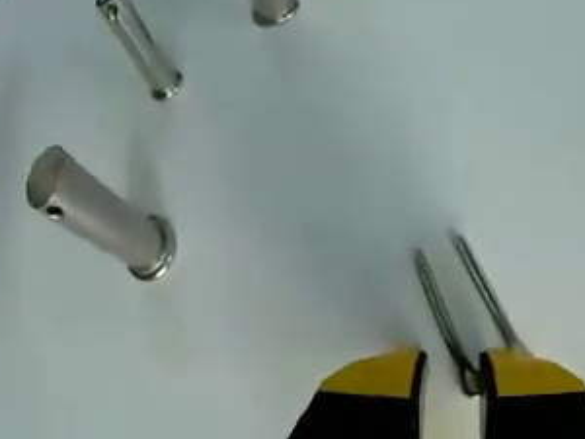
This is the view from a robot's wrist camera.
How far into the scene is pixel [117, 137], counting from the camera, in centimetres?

19.9

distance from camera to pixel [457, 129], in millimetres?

149

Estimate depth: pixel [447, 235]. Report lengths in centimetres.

13.6

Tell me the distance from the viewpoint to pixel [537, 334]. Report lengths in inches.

4.5

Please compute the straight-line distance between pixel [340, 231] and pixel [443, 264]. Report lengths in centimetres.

3.8

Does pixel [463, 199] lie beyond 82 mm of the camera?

Yes.

